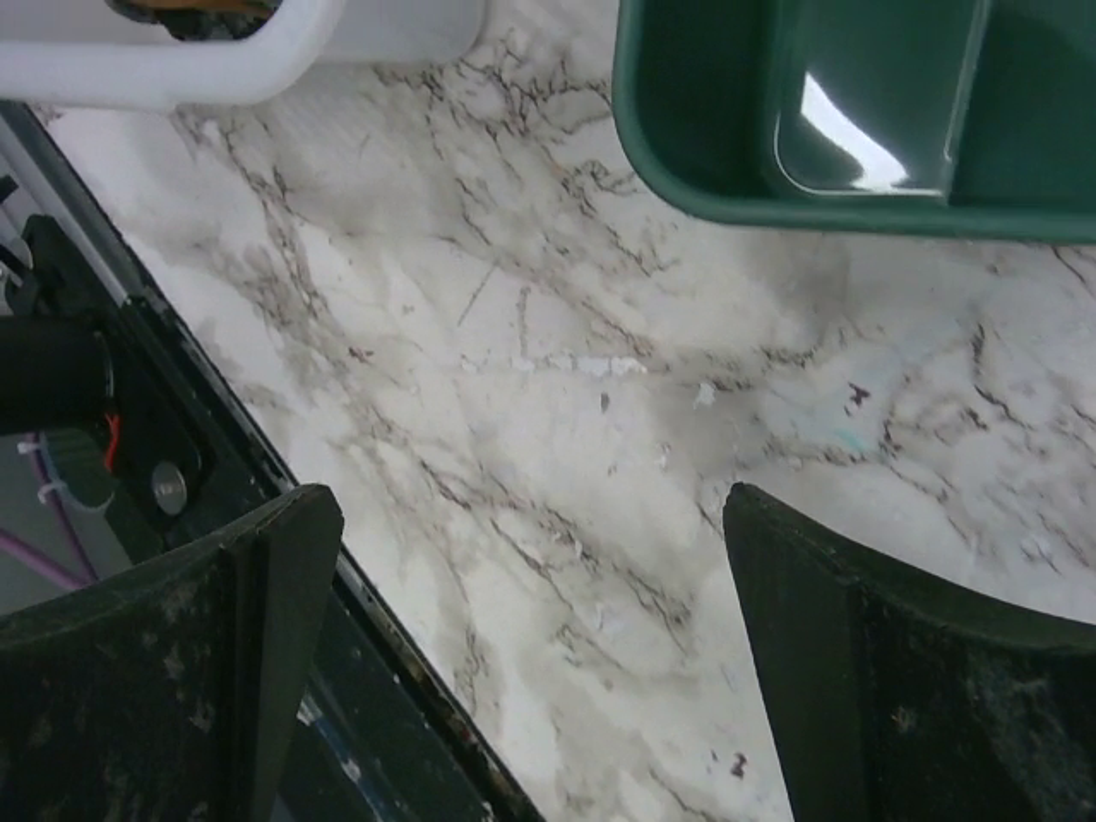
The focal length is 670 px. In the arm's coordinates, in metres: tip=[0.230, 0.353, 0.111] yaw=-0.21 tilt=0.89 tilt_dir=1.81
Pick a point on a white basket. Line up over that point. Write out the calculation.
White basket: pixel (71, 52)
Spot straight below the gripper: (667, 447)
Offset right in the picture ≈ -0.137 m
Offset up in the picture ≈ 0.121 m
Picture right, in the arm's axes = (cos(yaw), sin(yaw)) = (cos(-0.21), sin(-0.21)) = (0.978, -0.208)
Picture up, in the arm's axes = (-sin(yaw), cos(yaw)) = (0.208, 0.978)
Move = offset right × picture right + offset up × picture up = -0.137 × (0.978, -0.208) + 0.121 × (0.208, 0.978) = (-0.109, 0.147) m
New position = tip + move = (0.230, 0.353) + (-0.109, 0.147) = (0.121, 0.500) m
Length of the move = √((-0.109)² + 0.147²) = 0.183 m
Lined up before moving (within 0.02 m)? 0.183 ≥ 0.02, so no
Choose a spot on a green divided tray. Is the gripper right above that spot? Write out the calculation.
Green divided tray: pixel (690, 72)
Spot straight below the gripper: (667, 447)
Offset right in the picture ≈ 0.027 m
Offset up in the picture ≈ 0.098 m
Picture right, in the arm's axes = (cos(yaw), sin(yaw)) = (cos(-0.21), sin(-0.21)) = (0.978, -0.208)
Picture up, in the arm's axes = (-sin(yaw), cos(yaw)) = (0.208, 0.978)
Move = offset right × picture right + offset up × picture up = 0.027 × (0.978, -0.208) + 0.098 × (0.208, 0.978) = (0.047, 0.090) m
New position = tip + move = (0.230, 0.353) + (0.047, 0.090) = (0.277, 0.443) m
Length of the move = √(0.047² + 0.090²) = 0.102 m
Lined up (within 0.02 m)? 0.102 ≥ 0.02, so no
